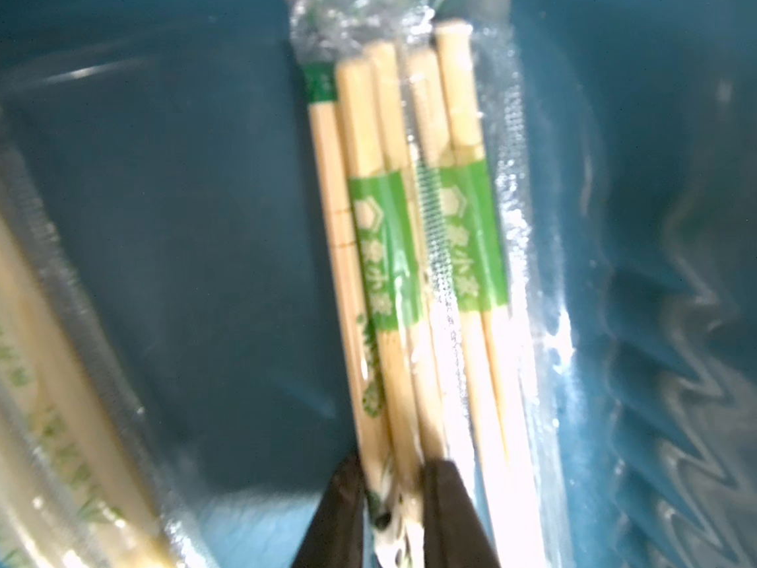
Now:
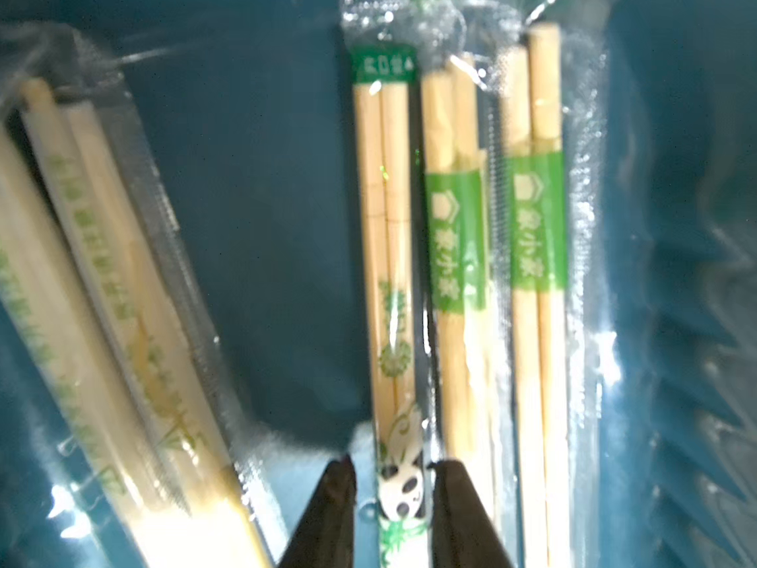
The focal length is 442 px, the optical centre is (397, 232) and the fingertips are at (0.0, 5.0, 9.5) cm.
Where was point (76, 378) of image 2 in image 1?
out of view
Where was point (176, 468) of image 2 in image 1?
[99, 540]
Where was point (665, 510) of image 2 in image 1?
[628, 533]
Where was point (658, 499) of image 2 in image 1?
[625, 527]
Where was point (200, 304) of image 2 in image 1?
[113, 362]
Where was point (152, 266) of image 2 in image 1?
[52, 325]
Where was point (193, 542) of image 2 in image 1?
out of view
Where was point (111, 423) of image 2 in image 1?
[16, 500]
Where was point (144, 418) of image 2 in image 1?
[55, 491]
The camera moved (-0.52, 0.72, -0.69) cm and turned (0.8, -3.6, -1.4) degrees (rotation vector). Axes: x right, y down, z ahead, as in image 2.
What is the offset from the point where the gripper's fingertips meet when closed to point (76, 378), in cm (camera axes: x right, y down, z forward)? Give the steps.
In image 1: out of view, so can't triangulate
Estimated depth ≈ 8.5 cm
Right of the camera ≈ -6.1 cm
Down from the camera ≈ 2.6 cm
From the fingertips = (right, down, depth) - fingertips = (-6.1, 2.6, 8.5) - (0.0, 5.0, 9.5) = (-6.1, -2.4, -1.0) cm
Between the fingers? no
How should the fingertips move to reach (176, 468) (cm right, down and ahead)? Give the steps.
In image 1: (99, 540)
Lens distortion: small
With the camera's turn undone = (99, 540) rotated by (-0.8, 3.6, 1.4) degrees = (128, 530)
Shift in y = 530 - 468 = 62 px
Pixels from centre = 530 - 232 = 298 px
Depth = (focal length · move down - pixels from centre · move ahead) / shift = (442 · 0.72 - 298 · (-0.69)) / 62 = (318.24 - (-205.62)) / 62 = 523.86 / 62 = 8.4 cm
Right of the camera ≈ -4.2 cm
Down from the camera ≈ 4.2 cm
From the fingertips = (right, down, depth) - fingertips = (-4.2, 4.2, 8.4) - (0.0, 5.0, 9.5) = (-4.2, -0.8, -1.1) cm
Between the fingers? maybe
